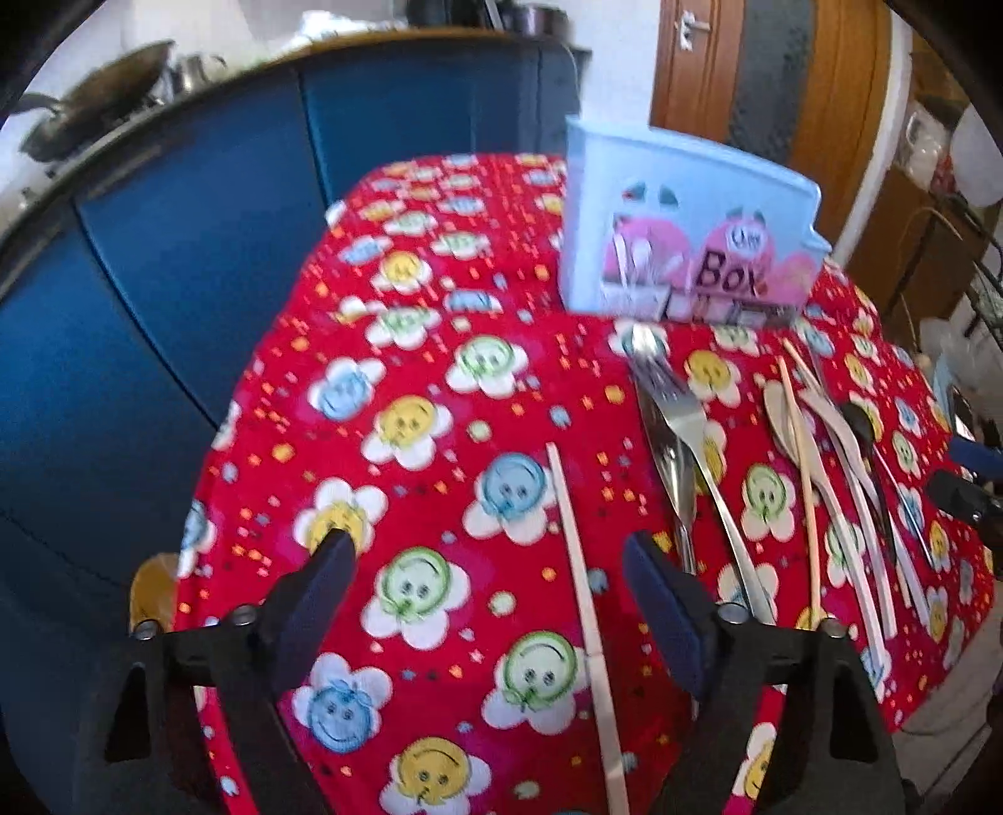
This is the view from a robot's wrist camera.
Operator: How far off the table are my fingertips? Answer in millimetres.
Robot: 16
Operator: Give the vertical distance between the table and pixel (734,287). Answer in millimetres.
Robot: 27
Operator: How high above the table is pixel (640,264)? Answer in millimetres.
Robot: 35
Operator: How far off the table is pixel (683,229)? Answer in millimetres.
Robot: 60
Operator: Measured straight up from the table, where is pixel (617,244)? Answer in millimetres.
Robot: 45
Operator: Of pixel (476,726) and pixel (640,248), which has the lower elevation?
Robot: pixel (476,726)
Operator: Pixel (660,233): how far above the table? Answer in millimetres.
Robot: 55
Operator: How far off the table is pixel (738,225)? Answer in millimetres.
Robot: 70
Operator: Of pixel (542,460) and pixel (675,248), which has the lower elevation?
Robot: pixel (542,460)
